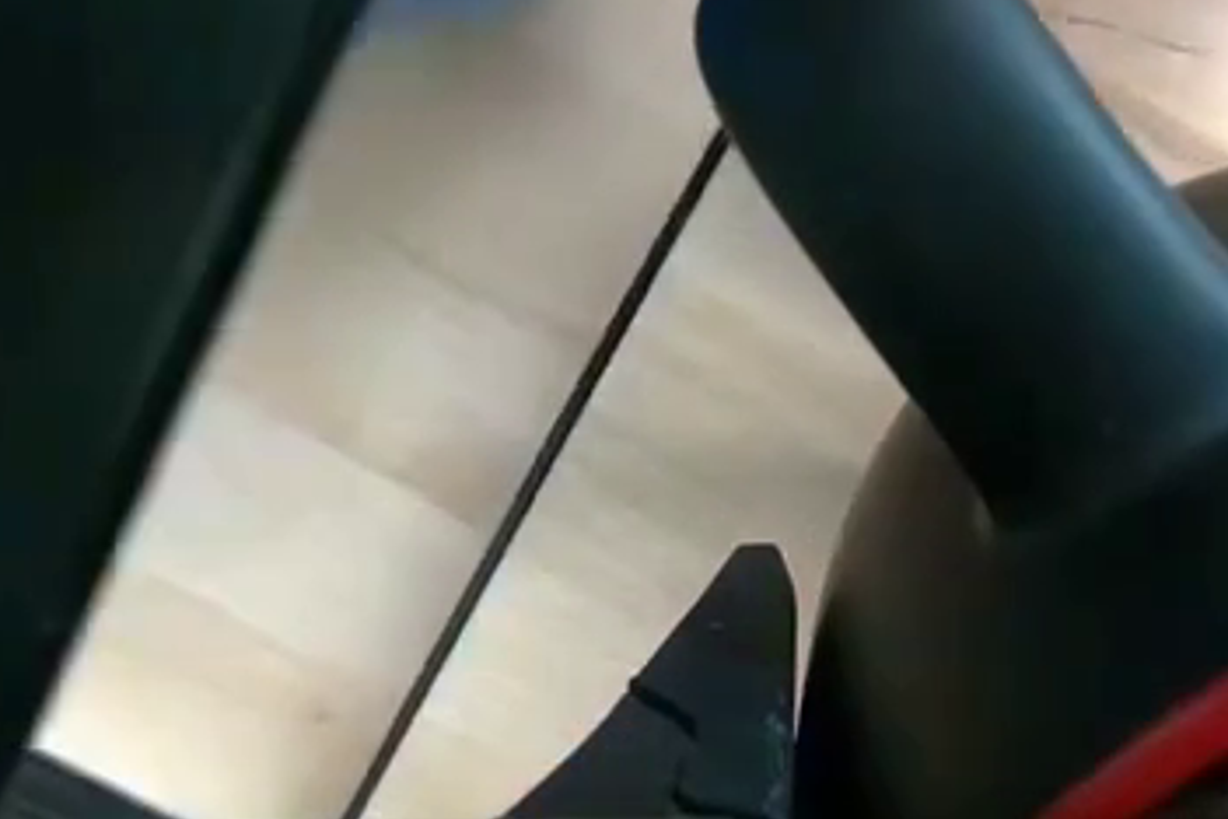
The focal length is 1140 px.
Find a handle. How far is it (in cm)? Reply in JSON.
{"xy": [1072, 327], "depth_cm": 7.0}
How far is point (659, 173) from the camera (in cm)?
21.1
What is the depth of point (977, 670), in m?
0.069
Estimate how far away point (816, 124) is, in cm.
7.1
